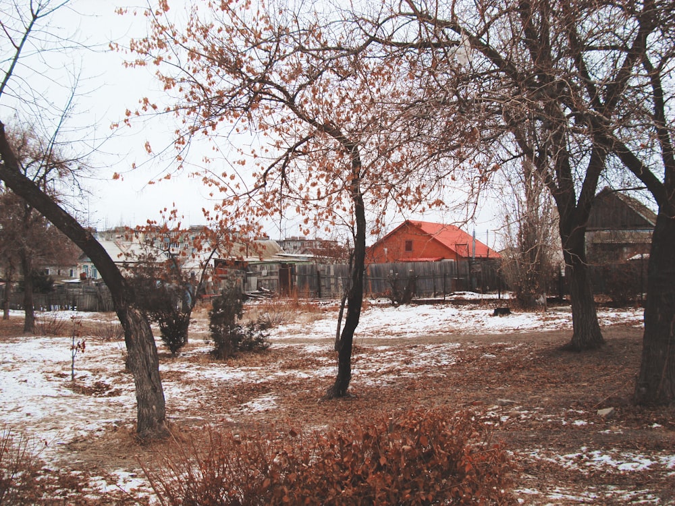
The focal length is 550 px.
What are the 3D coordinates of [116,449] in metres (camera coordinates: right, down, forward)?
(-2.33, 2.07, 5.79)

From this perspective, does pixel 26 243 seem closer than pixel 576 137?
No

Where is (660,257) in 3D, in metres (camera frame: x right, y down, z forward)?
(3.66, 0.05, 6.23)

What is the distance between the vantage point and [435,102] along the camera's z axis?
5598mm

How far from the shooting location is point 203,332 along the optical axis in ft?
62.5

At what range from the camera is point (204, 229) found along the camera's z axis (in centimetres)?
816

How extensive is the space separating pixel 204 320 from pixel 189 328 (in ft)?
7.54

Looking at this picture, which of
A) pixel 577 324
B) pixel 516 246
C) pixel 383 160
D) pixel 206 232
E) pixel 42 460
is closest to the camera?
pixel 42 460

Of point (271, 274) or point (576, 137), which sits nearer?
point (576, 137)

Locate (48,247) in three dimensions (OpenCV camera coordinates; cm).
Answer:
(-1045, -21, 1989)

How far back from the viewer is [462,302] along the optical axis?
2209 centimetres

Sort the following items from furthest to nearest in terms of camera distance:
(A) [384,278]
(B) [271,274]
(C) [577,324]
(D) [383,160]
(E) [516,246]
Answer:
(B) [271,274] > (A) [384,278] > (E) [516,246] > (C) [577,324] > (D) [383,160]

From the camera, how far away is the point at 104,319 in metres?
24.7

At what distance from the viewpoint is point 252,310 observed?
23469 mm

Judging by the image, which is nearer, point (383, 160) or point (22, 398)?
point (383, 160)

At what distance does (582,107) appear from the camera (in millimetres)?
4984

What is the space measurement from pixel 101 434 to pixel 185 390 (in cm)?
324

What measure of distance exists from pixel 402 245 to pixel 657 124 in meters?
34.5

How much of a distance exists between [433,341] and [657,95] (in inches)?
358

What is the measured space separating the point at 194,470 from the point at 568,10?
567 cm

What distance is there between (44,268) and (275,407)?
78.3 feet

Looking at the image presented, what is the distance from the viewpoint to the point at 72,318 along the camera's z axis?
1298 cm

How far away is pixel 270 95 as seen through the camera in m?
7.73
